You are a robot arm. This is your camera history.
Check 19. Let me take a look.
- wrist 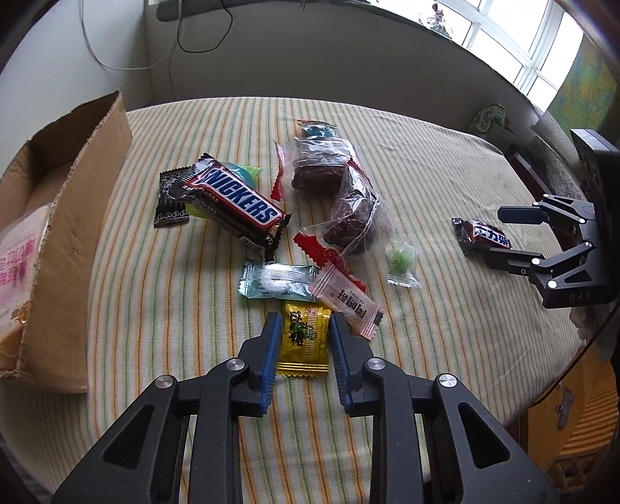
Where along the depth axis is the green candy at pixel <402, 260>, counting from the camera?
14.9 cm
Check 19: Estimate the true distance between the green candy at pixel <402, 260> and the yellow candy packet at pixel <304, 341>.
8.4 cm
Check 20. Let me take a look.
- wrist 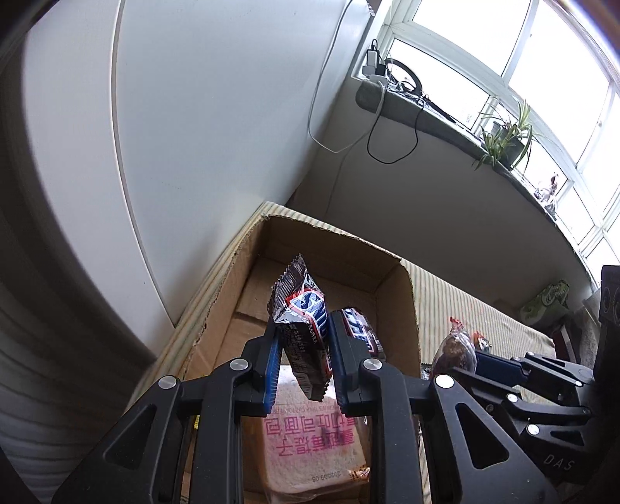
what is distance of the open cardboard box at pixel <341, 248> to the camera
25.3 cm
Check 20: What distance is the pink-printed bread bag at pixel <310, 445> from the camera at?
12.4 cm
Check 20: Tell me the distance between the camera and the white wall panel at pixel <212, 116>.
13.0 cm
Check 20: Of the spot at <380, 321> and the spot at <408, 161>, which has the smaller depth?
the spot at <380, 321>
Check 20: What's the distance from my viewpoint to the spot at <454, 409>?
5.0 cm
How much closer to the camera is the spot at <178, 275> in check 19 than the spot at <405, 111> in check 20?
37.0 cm
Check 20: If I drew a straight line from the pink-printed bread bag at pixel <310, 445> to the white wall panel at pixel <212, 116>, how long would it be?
23.0 cm
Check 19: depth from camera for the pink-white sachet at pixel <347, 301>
13.0 cm
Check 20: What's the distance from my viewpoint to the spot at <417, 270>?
34.4 cm
